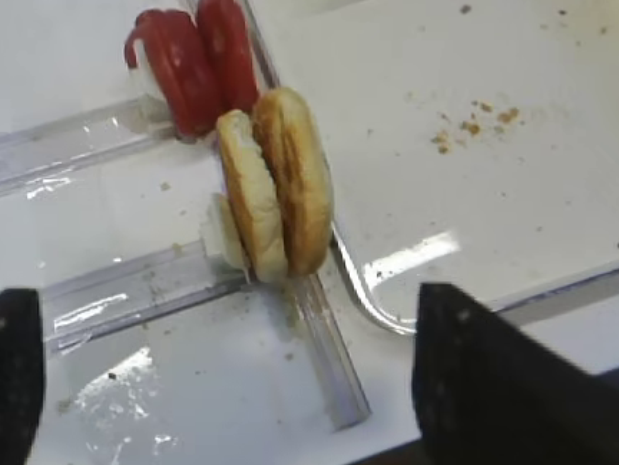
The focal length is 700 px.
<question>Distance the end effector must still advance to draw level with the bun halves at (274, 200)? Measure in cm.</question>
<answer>18.5 cm</answer>
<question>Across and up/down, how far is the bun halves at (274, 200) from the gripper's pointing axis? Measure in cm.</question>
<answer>2.4 cm to the right, then 5.6 cm down</answer>
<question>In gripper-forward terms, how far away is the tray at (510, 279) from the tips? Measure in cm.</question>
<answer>22.8 cm</answer>
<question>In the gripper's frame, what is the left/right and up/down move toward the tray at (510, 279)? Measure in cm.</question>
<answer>15.6 cm to the right, then 12.2 cm down</answer>
